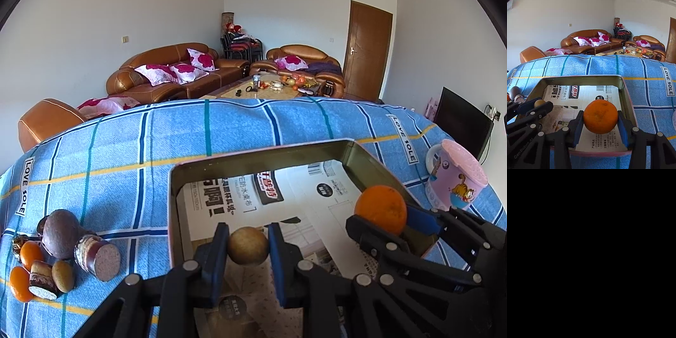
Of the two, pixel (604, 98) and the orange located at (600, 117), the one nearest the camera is the orange located at (600, 117).
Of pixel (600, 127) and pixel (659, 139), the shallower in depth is pixel (659, 139).
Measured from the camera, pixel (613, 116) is 9cm away.
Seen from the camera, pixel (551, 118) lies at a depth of 16cm.
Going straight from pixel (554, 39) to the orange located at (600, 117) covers 256cm.
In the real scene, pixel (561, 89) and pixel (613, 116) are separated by 16cm, point to point.
